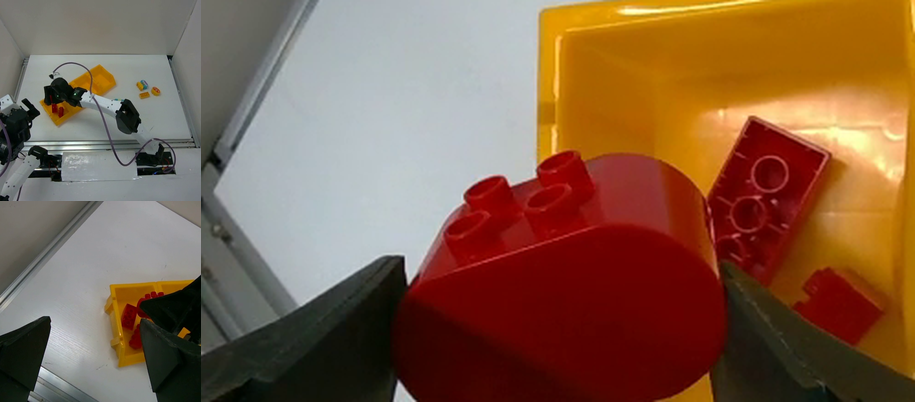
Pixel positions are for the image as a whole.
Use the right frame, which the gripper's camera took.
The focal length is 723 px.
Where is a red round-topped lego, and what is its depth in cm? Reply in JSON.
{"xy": [563, 290], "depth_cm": 11.8}
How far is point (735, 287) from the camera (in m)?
0.124
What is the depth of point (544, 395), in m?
0.126
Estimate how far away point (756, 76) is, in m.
0.254
